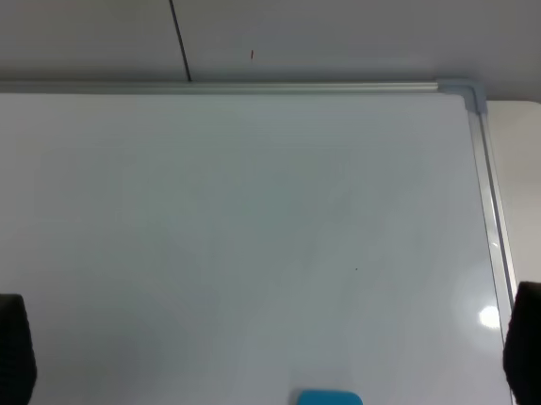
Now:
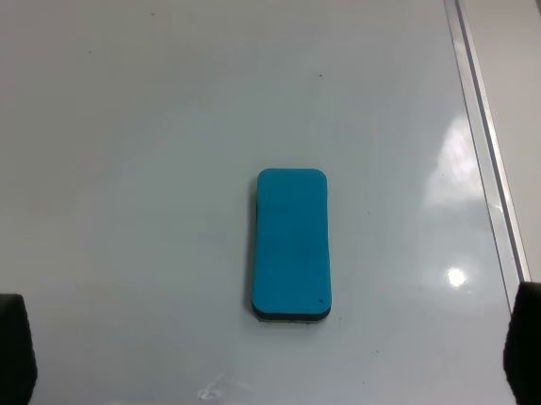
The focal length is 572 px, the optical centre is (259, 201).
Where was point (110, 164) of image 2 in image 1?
[139, 381]
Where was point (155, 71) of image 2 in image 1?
[183, 261]
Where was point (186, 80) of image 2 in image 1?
[213, 272]
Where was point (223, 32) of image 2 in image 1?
[250, 209]
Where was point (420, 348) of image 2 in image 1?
out of view
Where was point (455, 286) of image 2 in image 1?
out of view
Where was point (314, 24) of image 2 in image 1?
[342, 196]
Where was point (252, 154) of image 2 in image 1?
[280, 365]
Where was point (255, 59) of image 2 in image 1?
[283, 243]
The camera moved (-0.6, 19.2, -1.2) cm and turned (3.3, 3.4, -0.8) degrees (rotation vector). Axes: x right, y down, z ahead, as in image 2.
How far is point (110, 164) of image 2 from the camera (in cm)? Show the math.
Same point in image 1: (139, 381)
Lens distortion: small
Corrected for the turn = (139, 381) rotated by (-3.3, -3.4, 0.8) degrees = (97, 419)
Disparity in y = 419 - 164 = 255 px
Pixels from centre = 419 - 201 = 218 px
Depth = (focal length · move down - pixels from centre · move ahead) / disparity = (572 · 19.2 - 218 · (-1.2)) / 255 = (10982.4 - (-261.6)) / 255 = 11244 / 255 = 44.1 cm
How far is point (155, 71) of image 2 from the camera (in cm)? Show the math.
Same point in image 1: (183, 261)
Lens distortion: small
Corrected for the turn = (183, 261) rotated by (-3.3, -3.4, 0.8) degrees = (146, 294)
Disparity in y = 294 - 71 = 223 px
Pixels from centre = 294 - 201 = 93 px
Depth = (focal length · move down - pixels from centre · move ahead) / disparity = (572 · 19.2 - 93 · (-1.2)) / 223 = (10982.4 - (-111.6)) / 223 = 11094 / 223 = 49.7 cm
